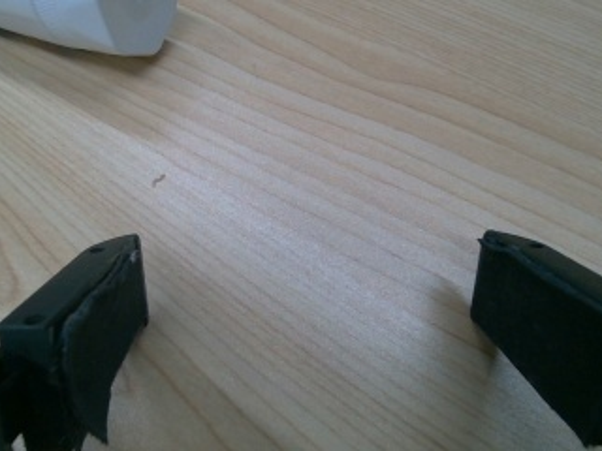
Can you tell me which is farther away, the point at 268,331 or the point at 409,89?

the point at 409,89

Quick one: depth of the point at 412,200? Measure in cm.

12.3 cm

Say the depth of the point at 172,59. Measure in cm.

14.5 cm

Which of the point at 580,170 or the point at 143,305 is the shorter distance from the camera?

the point at 143,305

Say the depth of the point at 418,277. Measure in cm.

11.2 cm

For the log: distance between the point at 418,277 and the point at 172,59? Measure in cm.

11.3 cm

